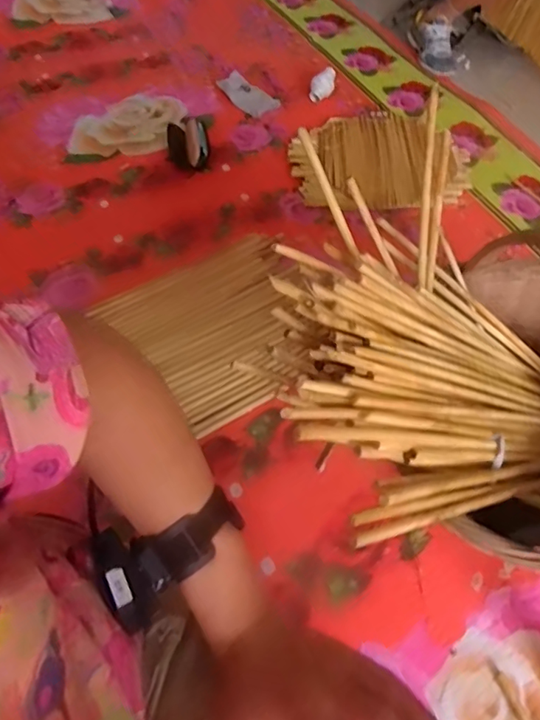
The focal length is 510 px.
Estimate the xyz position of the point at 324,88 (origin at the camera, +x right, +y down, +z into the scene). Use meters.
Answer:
(0.150, -0.751, 1.316)

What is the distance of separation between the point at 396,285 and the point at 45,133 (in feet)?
3.677

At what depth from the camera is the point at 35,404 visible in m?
0.220

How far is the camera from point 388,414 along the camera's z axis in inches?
20.07

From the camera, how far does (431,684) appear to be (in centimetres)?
68.2

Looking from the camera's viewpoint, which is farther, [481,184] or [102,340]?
[481,184]

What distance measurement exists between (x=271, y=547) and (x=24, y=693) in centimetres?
55.4

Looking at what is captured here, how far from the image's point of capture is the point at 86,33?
140.9cm

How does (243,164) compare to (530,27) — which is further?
(530,27)

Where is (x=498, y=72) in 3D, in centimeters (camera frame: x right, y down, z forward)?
(78.6, -99.1, 159.1)

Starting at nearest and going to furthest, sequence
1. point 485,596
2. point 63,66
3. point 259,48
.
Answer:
point 485,596 < point 63,66 < point 259,48

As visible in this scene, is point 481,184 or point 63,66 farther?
point 63,66

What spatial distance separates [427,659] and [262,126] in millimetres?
1148

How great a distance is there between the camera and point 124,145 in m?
1.212

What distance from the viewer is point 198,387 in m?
0.885

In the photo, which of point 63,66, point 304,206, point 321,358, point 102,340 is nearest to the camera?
point 102,340

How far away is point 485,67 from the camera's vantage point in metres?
1.618

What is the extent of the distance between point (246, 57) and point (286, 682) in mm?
1566

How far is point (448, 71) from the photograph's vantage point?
140.2 cm

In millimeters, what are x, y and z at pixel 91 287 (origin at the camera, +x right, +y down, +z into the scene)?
(-340, -145, 997)

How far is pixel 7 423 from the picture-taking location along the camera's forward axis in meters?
0.213

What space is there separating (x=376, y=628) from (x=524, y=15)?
1.597 metres

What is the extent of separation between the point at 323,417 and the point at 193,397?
43.3 cm
